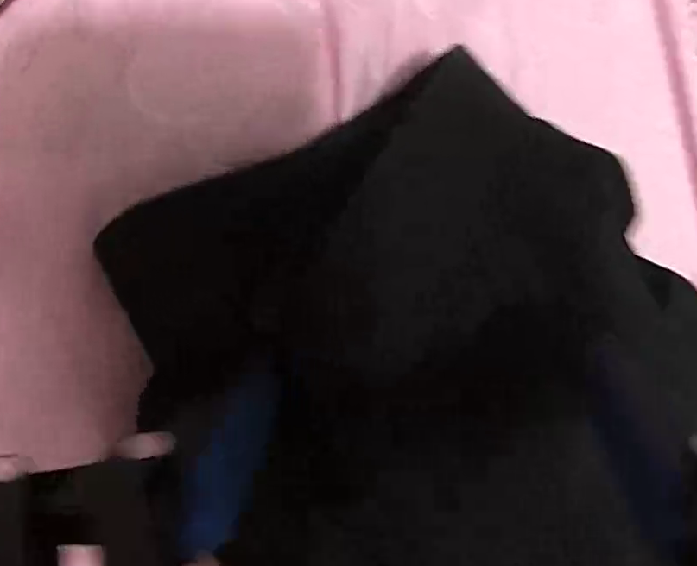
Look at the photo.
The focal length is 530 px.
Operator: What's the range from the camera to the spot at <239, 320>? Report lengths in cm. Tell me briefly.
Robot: Somewhere near 13 centimetres.
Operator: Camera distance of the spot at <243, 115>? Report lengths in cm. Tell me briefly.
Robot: Maybe 15 centimetres.
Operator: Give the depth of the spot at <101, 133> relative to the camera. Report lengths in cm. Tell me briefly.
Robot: It's 12 centimetres away.
